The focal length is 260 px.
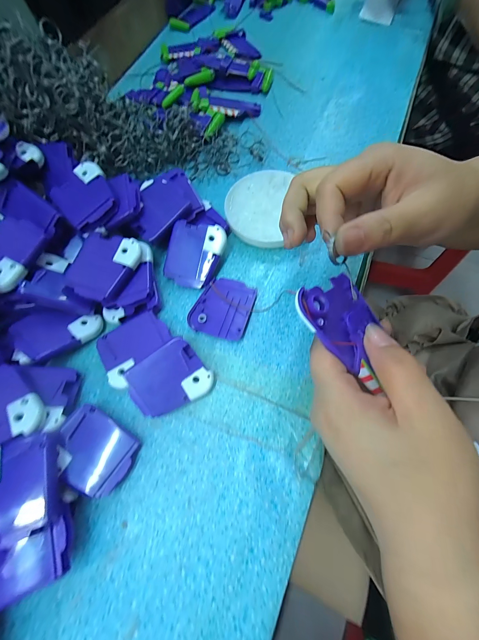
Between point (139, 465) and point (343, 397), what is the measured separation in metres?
0.166

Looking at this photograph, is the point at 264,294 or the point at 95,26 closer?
the point at 264,294

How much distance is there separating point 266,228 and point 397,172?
13.0 cm

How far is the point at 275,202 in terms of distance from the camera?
274 millimetres

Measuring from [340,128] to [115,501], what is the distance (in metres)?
0.459

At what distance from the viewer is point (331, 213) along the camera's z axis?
5.93 inches

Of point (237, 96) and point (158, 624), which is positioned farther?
point (237, 96)

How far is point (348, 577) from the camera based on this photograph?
31.7cm

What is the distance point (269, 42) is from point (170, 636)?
69.5 centimetres

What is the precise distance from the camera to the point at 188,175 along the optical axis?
1.037ft

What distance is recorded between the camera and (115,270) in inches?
8.92

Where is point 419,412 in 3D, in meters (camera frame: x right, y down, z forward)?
(0.087, 0.045, 0.126)

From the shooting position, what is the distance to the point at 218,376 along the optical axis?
0.739ft

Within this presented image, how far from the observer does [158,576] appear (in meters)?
0.178

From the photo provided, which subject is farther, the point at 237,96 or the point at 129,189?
the point at 237,96

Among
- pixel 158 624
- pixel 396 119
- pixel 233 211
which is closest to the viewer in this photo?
pixel 158 624

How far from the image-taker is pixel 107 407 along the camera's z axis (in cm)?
22.2

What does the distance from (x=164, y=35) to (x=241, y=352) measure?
562 mm

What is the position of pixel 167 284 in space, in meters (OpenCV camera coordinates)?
(-0.072, -0.036, 0.262)

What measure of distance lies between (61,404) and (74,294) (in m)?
0.090

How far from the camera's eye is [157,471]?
202mm

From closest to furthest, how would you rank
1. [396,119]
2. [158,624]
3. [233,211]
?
[158,624] → [233,211] → [396,119]

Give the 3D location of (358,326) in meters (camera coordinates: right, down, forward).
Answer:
(0.075, 0.004, 0.165)
